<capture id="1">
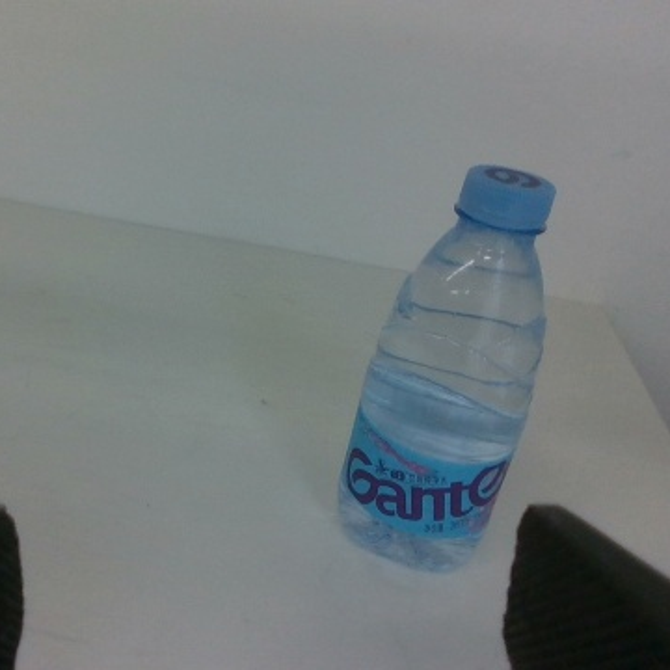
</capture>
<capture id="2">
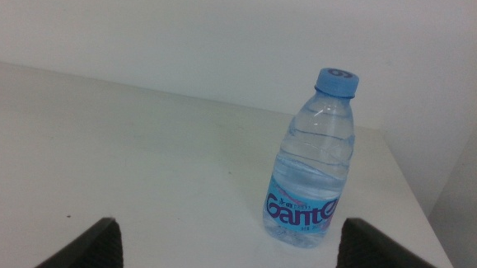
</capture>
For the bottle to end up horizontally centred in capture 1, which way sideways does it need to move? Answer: left
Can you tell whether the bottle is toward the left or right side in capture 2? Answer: right
